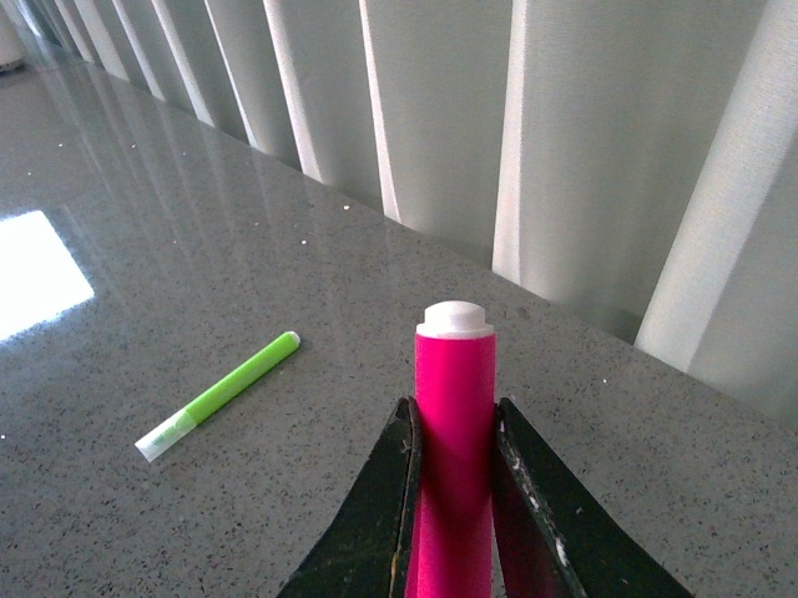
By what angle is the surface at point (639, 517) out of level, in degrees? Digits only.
0
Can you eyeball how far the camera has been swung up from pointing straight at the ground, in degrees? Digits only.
50
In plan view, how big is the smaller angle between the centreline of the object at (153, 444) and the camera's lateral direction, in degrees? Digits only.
48
